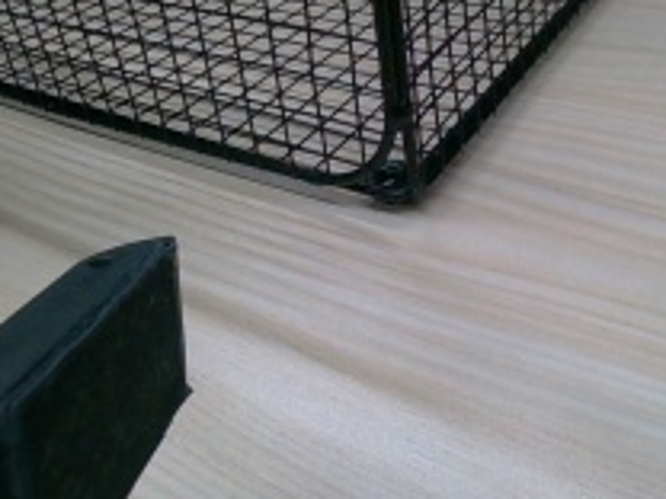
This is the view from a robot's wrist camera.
For this photo, is the surface at <40, 7> or the surface at <251, 427> closer to the camera?
surface at <251, 427>
Estimate depth: the surface at <401, 379>. I need it in centimetres.
16
Now determine: the surface at <558, 308> or the surface at <437, 209>, which is farther from the camera?
surface at <437, 209>
Is the surface at <155, 27> nearer to the point the photo was taken from than the surface at <491, 449>? Reply YES or NO.
NO
